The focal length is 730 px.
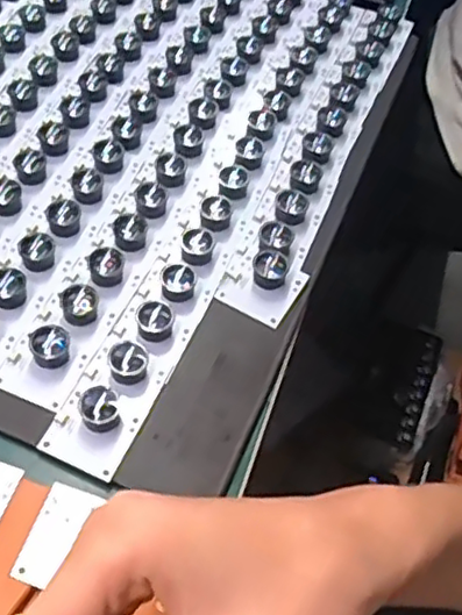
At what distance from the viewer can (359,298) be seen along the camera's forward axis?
43.94 inches

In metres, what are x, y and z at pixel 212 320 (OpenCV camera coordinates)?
(-0.012, 0.008, 0.452)

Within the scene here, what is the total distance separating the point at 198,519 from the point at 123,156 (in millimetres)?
350

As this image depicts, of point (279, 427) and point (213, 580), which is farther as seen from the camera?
point (279, 427)

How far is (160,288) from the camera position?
1.484 feet

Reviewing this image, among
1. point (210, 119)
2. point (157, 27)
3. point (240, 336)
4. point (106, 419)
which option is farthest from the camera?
point (157, 27)

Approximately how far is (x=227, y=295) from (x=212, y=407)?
0.261 feet

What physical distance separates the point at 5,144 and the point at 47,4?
0.171m

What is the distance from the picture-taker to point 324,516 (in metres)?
0.244

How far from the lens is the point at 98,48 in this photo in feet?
1.991

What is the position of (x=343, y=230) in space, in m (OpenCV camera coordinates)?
(0.156, -0.107, 1.045)

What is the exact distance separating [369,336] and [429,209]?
21.1cm

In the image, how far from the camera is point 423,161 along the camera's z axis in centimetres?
85.9

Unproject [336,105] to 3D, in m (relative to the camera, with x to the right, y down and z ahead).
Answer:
(0.080, -0.155, 0.573)

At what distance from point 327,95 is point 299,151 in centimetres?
7.4

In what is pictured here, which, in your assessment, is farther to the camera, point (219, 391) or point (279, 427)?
point (279, 427)

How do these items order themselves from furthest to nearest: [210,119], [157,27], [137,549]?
1. [157,27]
2. [210,119]
3. [137,549]

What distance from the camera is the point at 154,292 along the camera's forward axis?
1.490ft

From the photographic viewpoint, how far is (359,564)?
23.5 cm

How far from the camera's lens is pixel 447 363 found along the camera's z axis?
3.622 feet

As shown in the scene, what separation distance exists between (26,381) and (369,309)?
781 mm

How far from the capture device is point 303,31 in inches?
25.10

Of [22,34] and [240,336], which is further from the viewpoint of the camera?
[22,34]
